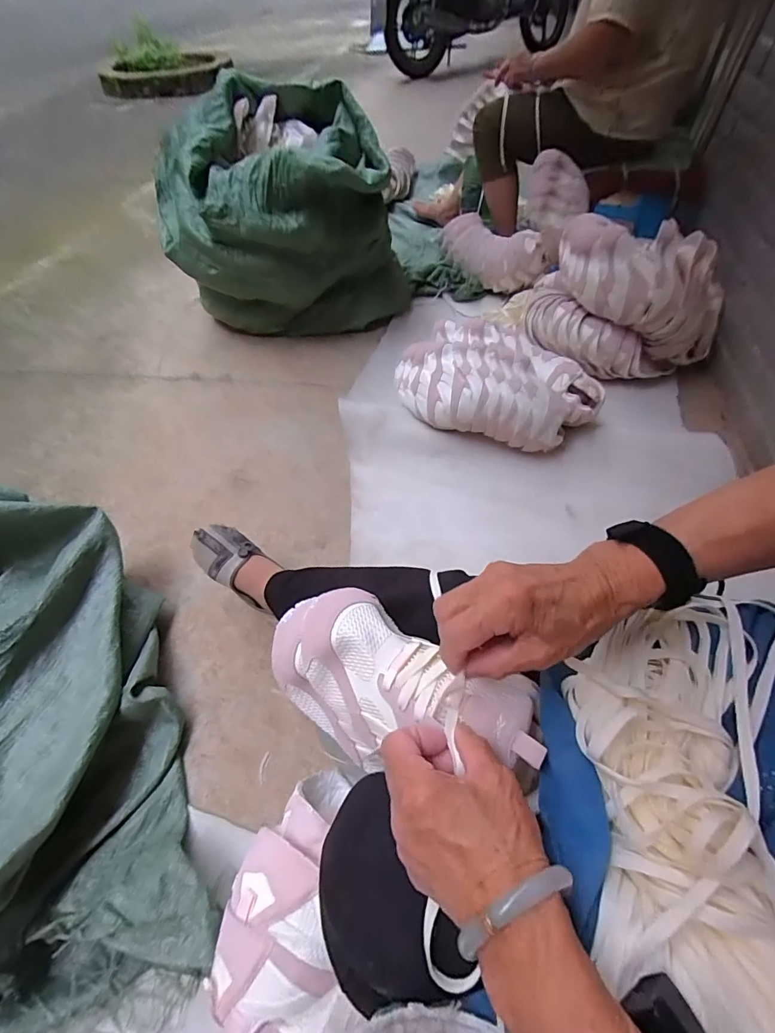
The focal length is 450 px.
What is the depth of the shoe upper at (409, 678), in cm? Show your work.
Edge pixels: (276, 626), (540, 768)
True size ~ 25.2 cm
Size in the image = sqrt((540 - 276)**2 + (768 - 626)**2) = 300 px
Distance from the camera = focal length * true size / size in the image = 450 * 25.2 / 300 = 37.8 cm
